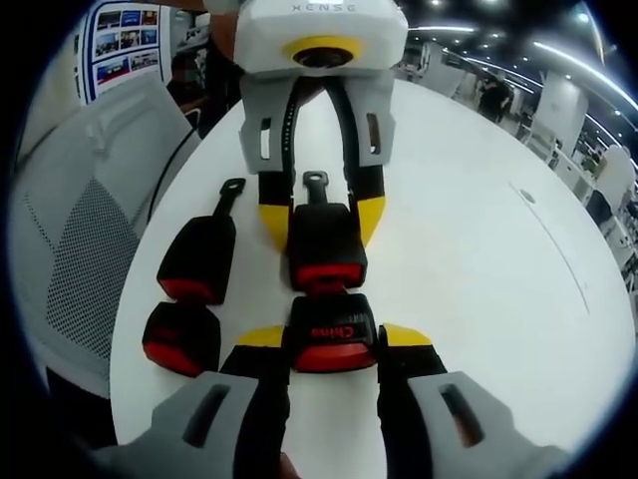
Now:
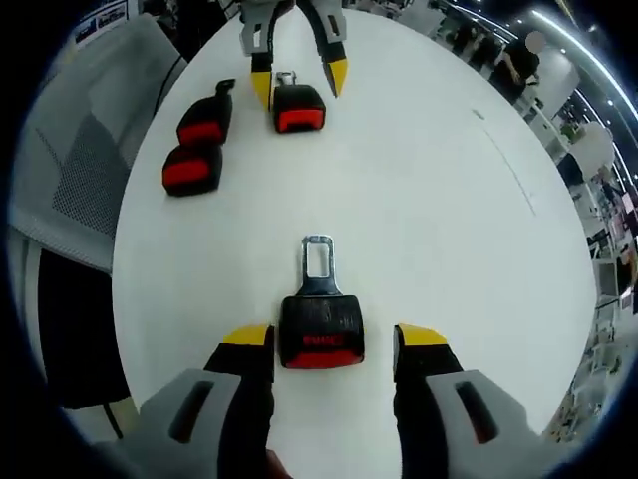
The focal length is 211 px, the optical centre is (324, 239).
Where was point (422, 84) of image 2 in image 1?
[468, 169]
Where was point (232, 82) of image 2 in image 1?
[242, 184]
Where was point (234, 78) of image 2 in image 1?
[245, 177]
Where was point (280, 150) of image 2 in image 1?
hidden
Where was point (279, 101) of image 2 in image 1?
[296, 245]
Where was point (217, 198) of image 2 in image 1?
hidden
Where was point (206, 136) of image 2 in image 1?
[195, 294]
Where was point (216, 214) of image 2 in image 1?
hidden
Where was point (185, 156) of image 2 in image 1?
[165, 337]
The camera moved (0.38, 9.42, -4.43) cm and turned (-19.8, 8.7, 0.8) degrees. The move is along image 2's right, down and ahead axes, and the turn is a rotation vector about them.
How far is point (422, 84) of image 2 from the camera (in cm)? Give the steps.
Match in image 1: (468, 169)
Lens distortion: too large to triangulate
Estimated depth ≈ 30.5 cm
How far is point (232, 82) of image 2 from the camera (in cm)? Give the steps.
Match in image 1: (242, 184)
Lens distortion: too large to triangulate
Estimated depth ≈ 21.5 cm
